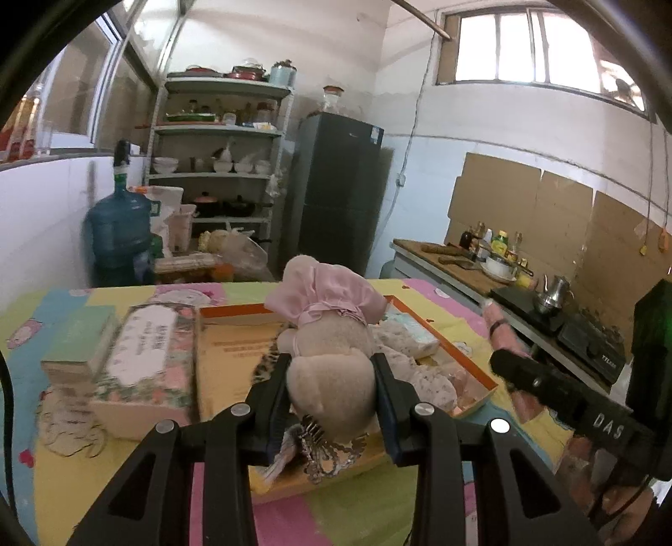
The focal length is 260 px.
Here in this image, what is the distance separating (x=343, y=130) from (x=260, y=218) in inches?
36.07

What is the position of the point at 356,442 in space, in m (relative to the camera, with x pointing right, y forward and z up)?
(0.009, 0.091, -0.060)

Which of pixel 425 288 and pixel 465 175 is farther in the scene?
pixel 465 175

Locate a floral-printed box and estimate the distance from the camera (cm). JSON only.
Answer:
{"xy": [143, 357], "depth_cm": 16.0}

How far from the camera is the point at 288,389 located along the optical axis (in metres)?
0.089

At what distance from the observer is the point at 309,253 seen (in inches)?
79.16

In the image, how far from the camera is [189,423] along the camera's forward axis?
14.8 centimetres

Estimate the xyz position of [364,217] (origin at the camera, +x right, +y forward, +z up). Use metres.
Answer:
(0.258, 2.102, 0.636)

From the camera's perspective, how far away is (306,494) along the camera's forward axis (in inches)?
5.79

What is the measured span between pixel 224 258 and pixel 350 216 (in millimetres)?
1300

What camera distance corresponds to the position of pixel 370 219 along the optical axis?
7.046 ft

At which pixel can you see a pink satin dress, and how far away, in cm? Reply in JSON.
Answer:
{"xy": [333, 288], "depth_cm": 11.9}

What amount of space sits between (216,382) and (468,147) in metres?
1.820

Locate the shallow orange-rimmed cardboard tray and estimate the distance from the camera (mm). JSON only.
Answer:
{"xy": [235, 311], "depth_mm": 304}

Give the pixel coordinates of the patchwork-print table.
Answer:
(63, 483)

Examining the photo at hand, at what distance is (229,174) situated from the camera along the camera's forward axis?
159.6 cm

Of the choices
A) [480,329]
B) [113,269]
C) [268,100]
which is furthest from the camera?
[268,100]

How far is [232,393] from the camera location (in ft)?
0.720

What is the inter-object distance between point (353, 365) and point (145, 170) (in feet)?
6.351

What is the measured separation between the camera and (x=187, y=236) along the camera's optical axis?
123.3 cm

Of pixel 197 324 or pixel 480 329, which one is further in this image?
pixel 480 329
